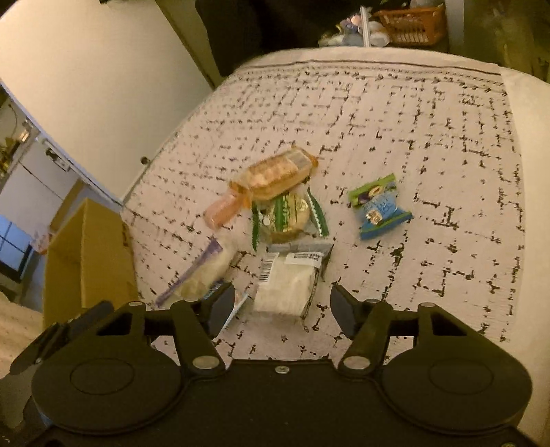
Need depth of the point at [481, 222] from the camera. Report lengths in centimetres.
Depth: 17.8 centimetres.
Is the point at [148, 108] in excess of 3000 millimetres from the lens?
No
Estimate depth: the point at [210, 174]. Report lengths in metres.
0.371 metres, roughly.
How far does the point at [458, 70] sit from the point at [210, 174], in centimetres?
It comes to 43.5 centimetres.
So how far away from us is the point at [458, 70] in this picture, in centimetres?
The point at [458, 70] sits about 28.0 centimetres away.
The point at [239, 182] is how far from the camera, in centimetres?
27.5 centimetres, roughly.
